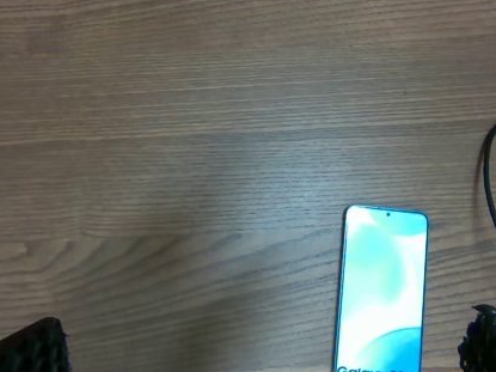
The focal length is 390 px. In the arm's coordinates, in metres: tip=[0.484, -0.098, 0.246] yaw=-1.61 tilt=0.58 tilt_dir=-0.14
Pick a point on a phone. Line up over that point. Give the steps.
Phone: at (381, 291)
Where the gripper would land: (233, 274)
Offset right in the image ~ 0.131 m
Offset up in the image ~ -0.013 m
Image right, in the arm's axes = (cos(yaw), sin(yaw)) = (cos(-1.61), sin(-1.61)) = (-0.039, -0.999)
Image up, in the arm's axes = (-sin(yaw), cos(yaw)) = (0.999, -0.039)
Move = offset right * image right + offset up * image up = 0.131 * (-0.039, -0.999) + (-0.013) * (0.999, -0.039) = (-0.018, -0.130) m
New position = tip + move = (0.484, -0.098) + (-0.018, -0.130) = (0.466, -0.228) m
Distance to move = sqrt((-0.018)**2 + (-0.130)**2) = 0.131 m
Lined up already (within 0.02 m)? 0.131 >= 0.02, so no
